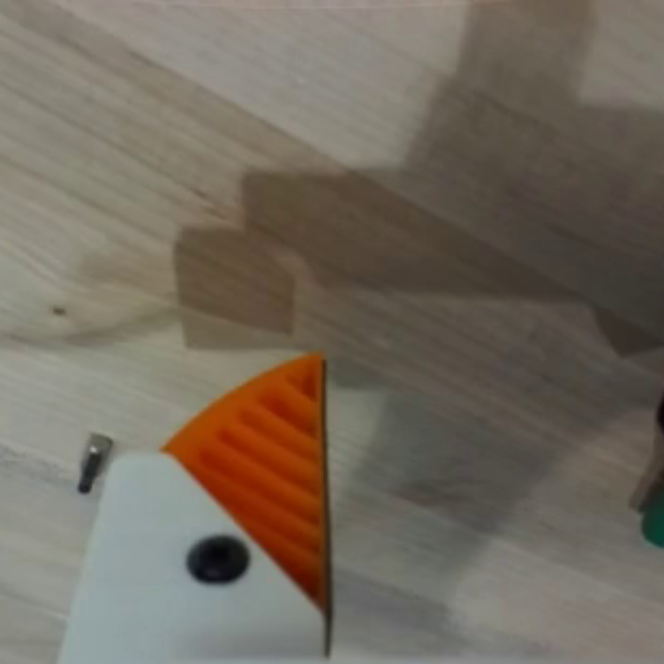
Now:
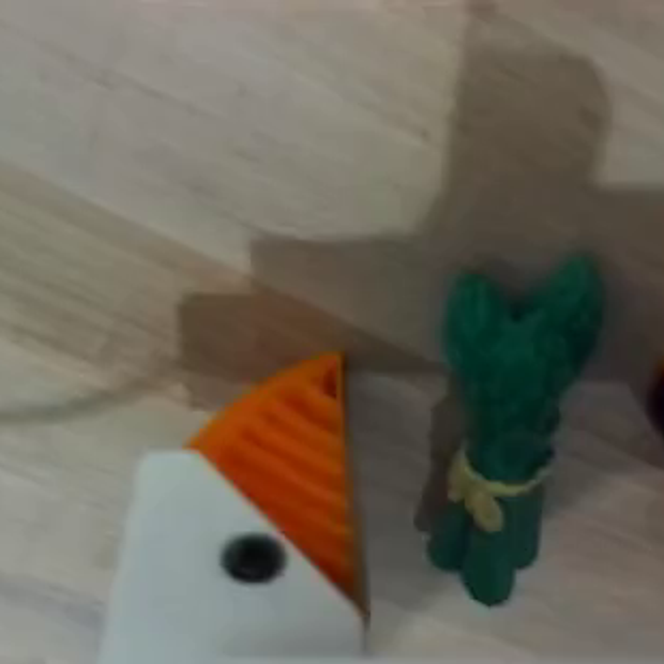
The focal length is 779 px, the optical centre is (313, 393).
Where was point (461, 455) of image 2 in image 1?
out of view
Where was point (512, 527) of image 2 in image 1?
out of view
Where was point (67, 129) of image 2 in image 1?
[414, 142]
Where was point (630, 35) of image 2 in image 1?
out of view
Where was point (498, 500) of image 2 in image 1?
out of view
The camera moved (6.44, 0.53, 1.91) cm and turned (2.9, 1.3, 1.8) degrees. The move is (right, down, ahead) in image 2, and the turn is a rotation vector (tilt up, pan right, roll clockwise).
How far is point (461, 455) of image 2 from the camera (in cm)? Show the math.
Same point in image 1: out of view, so can't triangulate
Depth by eye: about 19.2 cm
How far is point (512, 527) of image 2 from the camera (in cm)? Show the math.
Same point in image 1: out of view, so can't triangulate
Depth by eye: about 19.0 cm
